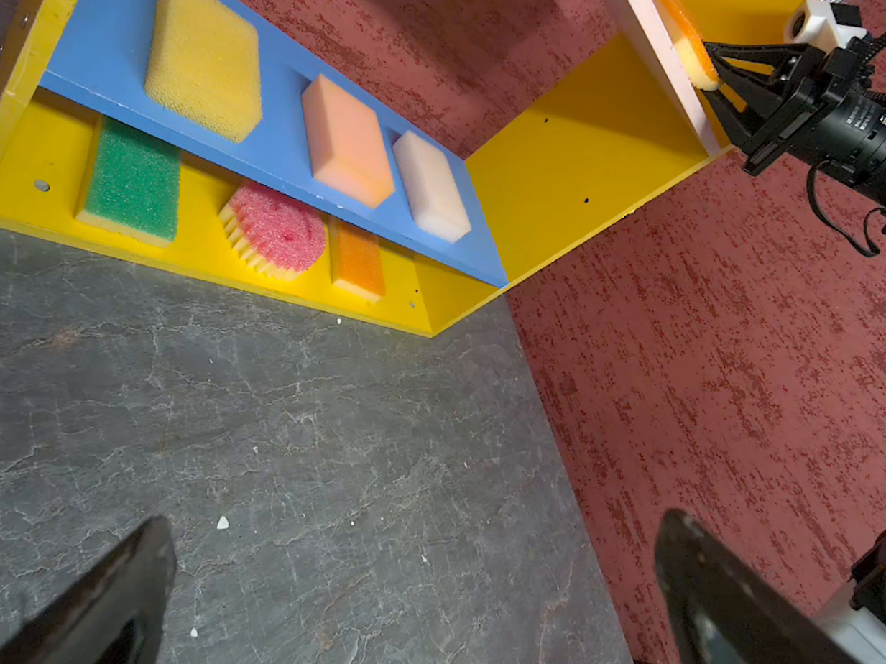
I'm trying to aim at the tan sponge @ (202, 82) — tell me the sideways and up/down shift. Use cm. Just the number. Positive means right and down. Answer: (-13.5, -4.5)
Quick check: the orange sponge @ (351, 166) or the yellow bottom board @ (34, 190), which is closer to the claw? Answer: orange sponge
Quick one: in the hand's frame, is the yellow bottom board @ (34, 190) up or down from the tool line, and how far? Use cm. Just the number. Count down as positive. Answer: 2.9
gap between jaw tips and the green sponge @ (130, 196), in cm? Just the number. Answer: 39.8
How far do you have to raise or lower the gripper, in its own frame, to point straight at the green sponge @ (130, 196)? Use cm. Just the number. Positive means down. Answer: 4.5
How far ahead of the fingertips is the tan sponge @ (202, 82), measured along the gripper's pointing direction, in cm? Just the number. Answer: 27.4
